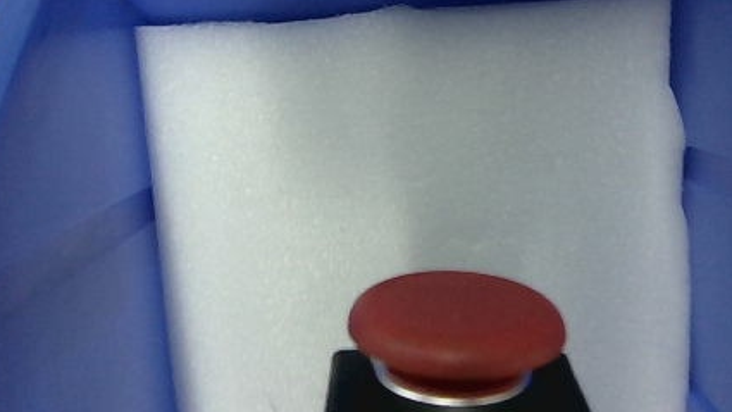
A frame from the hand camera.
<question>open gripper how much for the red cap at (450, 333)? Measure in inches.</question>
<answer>approx. 1.5 in</answer>
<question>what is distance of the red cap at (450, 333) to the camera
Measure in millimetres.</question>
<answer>approx. 139 mm</answer>
